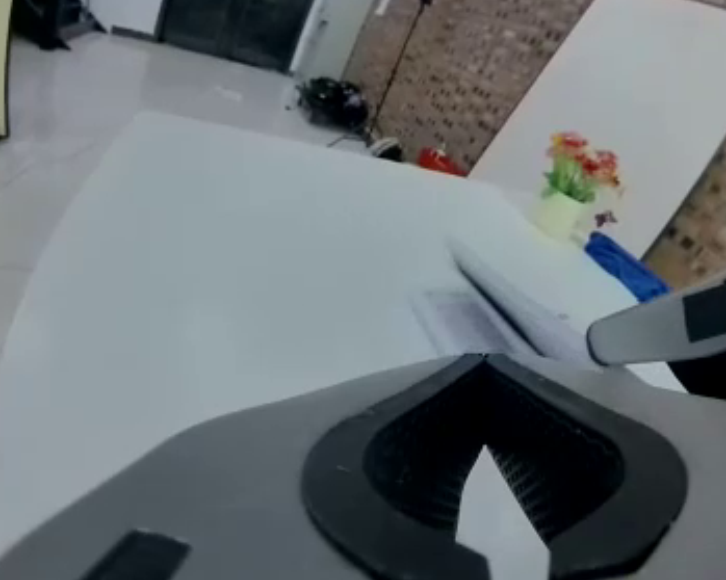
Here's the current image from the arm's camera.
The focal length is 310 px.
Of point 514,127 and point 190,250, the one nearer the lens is point 190,250.
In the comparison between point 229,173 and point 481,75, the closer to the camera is point 229,173.
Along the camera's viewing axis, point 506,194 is fifty-nine centimetres out.
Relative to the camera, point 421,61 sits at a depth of two hundred fifteen centimetres.
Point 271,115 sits two hundred seventy-four centimetres from the camera.
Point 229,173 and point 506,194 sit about fifty-one centimetres from each other.
